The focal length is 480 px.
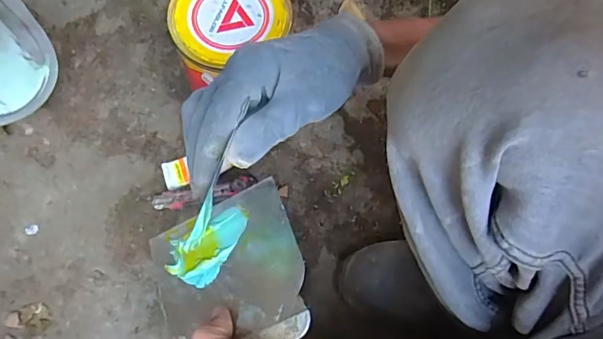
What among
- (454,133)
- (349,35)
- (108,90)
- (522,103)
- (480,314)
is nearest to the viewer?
(522,103)

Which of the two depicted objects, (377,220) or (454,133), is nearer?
(454,133)

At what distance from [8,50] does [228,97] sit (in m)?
0.365

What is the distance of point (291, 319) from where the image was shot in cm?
32.7

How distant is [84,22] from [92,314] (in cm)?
44.7

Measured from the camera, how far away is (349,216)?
67.6 cm

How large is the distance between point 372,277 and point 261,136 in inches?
13.06

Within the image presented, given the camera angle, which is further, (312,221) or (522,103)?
(312,221)

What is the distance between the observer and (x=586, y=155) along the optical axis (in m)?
0.199

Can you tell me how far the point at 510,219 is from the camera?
233mm

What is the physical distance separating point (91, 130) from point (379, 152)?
0.426 meters

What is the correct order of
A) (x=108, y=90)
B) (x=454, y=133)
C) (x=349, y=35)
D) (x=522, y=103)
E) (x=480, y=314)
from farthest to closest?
(x=108, y=90) → (x=480, y=314) → (x=349, y=35) → (x=454, y=133) → (x=522, y=103)

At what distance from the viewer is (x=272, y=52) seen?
1.110ft

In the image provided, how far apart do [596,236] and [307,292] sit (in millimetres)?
423

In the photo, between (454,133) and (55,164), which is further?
(55,164)

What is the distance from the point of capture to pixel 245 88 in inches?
13.01

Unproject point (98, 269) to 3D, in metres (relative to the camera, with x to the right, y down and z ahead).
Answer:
(-0.278, 0.137, 0.643)

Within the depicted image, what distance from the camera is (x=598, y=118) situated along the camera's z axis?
195mm

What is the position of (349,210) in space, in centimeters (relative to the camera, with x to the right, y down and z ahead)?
(6.7, 5.8, 67.9)

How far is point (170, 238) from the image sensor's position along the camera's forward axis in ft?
1.270

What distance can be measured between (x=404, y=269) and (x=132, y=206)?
380 millimetres

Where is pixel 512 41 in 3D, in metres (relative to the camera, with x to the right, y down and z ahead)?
(0.090, -0.054, 0.210)

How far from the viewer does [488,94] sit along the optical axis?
0.211 meters
